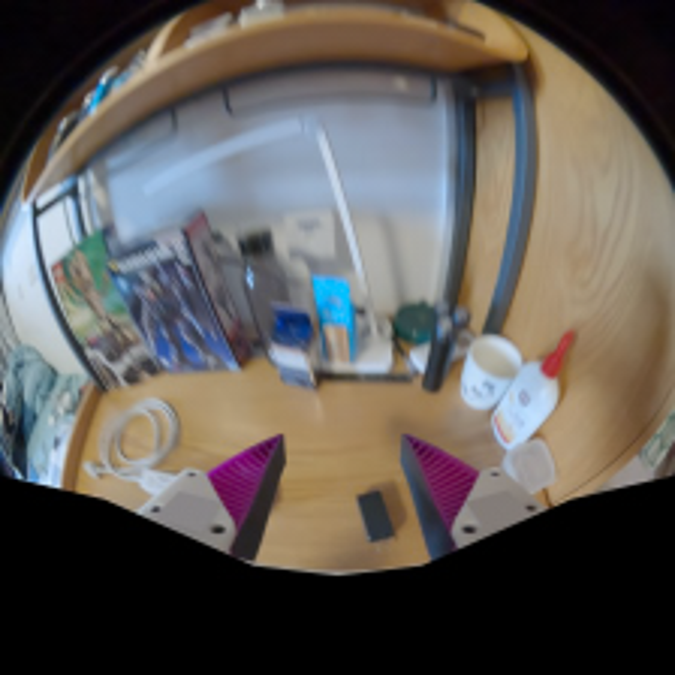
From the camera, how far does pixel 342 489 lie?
12.45 inches

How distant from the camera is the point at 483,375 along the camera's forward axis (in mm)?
339

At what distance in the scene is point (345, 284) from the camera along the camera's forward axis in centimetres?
36.1

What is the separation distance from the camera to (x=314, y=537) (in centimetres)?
26.3

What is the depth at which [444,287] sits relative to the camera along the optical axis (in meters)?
0.58

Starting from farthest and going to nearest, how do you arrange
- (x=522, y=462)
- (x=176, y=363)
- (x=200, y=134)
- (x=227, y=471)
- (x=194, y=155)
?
(x=176, y=363) > (x=194, y=155) > (x=200, y=134) > (x=522, y=462) > (x=227, y=471)

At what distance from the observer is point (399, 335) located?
1.711 feet

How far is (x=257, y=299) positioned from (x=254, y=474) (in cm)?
33.5

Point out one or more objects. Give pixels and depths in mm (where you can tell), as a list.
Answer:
- desk stand books [182, 302]: 374 mm
- white mug [489, 369]: 344 mm
- blue box [332, 314]: 402 mm
- small dark charger block [375, 513]: 252 mm
- wooden shelf [302, 55]
- wooden desk [332, 423]: 400 mm

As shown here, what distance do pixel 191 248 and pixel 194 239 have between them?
18mm

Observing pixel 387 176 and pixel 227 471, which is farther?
pixel 387 176

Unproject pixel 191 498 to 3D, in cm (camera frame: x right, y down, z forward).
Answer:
(-5.8, 6.4, 7.6)

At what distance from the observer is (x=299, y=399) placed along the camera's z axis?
0.44 meters

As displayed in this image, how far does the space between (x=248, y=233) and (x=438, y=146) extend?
1.297 feet

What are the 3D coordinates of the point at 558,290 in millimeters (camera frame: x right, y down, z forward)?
(290, -60, 248)

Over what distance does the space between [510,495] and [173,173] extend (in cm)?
51.1

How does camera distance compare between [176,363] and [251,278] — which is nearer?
[251,278]

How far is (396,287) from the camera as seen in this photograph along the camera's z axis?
1.948ft
